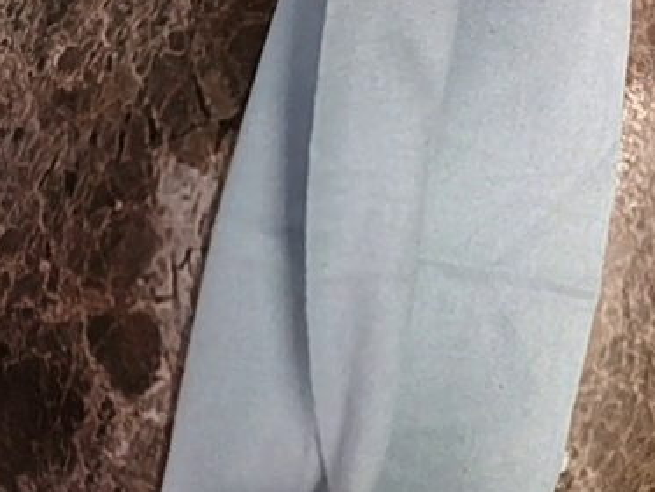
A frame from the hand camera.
Input: Estimate the distance between the camera and the spot at pixel (536, 332).
a: 109 mm
b: 305 mm
c: 65 mm
d: 182 mm
Output: a
Input: Find the distance between the spot at pixel (266, 399) and the camera.
a: 109 mm
b: 51 mm
Output: a
Input: How far away does the spot at pixel (287, 380) sit from the point where this was shot?
a: 183 mm
b: 38 mm
c: 108 mm
d: 64 mm
Output: c
Input: Does the gap between the lens and the spot at pixel (357, 357) exceed 80 mm?
a: Yes
b: No
Output: a
